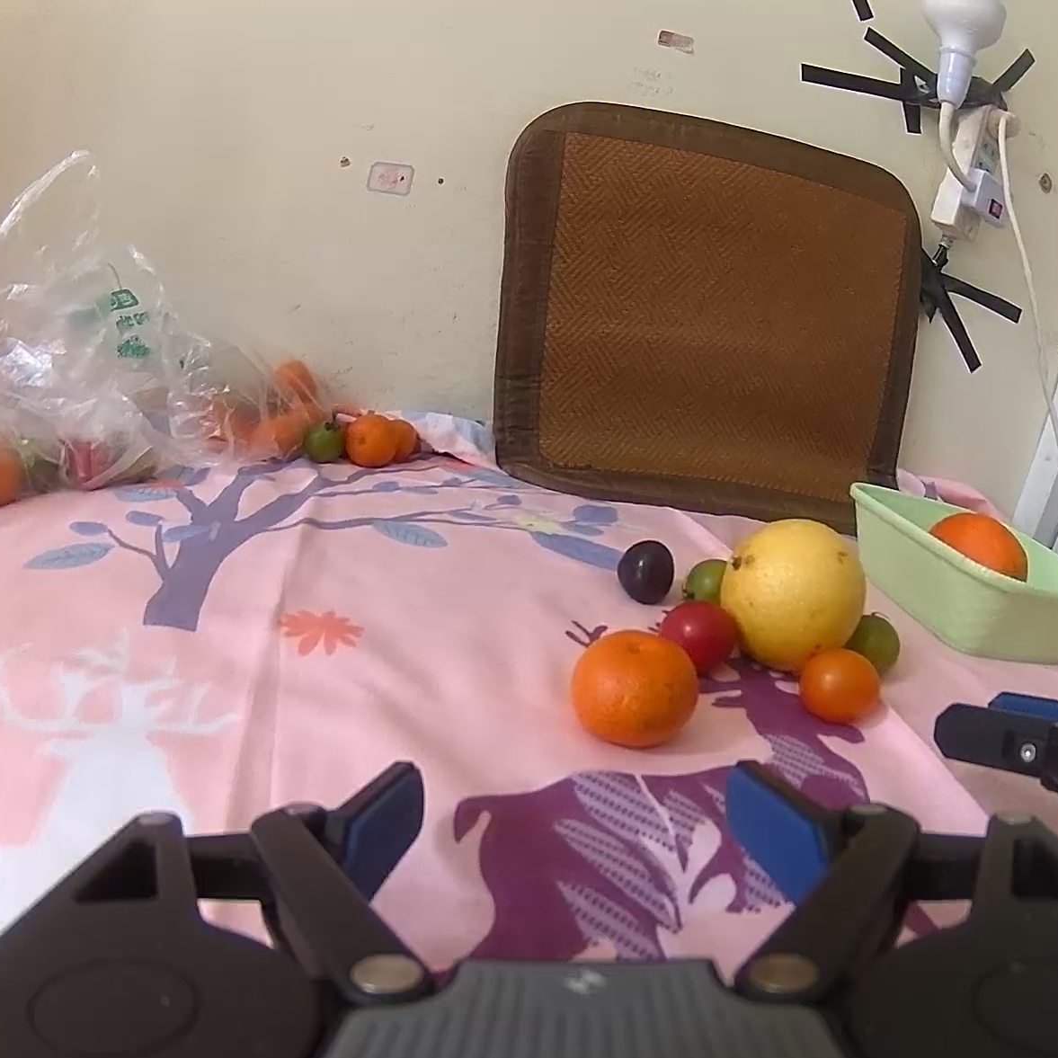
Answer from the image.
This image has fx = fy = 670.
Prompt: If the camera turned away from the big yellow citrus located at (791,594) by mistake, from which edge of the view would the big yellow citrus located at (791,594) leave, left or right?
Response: right

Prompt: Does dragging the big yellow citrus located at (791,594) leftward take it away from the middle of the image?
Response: no

